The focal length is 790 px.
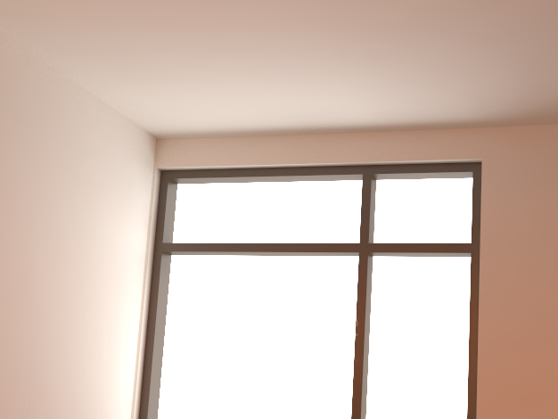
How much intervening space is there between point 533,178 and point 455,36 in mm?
1432

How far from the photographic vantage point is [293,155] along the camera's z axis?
17.9ft

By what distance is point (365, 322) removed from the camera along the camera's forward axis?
16.8 ft

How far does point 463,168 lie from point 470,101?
2.01 feet

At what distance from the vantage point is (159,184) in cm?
582

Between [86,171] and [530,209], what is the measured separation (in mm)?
2740

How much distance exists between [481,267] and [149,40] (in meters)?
2.38

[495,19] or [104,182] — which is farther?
[104,182]

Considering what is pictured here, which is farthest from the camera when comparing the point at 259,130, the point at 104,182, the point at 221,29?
the point at 259,130

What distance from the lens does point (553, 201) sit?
4796mm

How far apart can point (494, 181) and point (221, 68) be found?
1852 millimetres

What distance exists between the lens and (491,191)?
4.94 meters

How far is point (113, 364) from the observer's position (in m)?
5.17

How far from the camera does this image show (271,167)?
219 inches

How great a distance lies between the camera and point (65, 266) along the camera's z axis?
184 inches

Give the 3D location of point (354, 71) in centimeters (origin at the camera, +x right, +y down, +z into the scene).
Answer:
(41, -75, 434)

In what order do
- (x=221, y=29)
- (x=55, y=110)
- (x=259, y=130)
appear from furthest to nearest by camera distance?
(x=259, y=130) → (x=55, y=110) → (x=221, y=29)

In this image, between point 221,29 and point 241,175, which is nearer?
point 221,29

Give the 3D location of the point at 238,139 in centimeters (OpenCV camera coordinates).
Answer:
(-28, -49, 563)

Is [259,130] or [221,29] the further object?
[259,130]

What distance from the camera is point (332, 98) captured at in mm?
4763

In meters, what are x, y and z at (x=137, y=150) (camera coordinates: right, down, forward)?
(-0.96, -0.40, 5.53)

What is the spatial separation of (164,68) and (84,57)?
0.43 metres
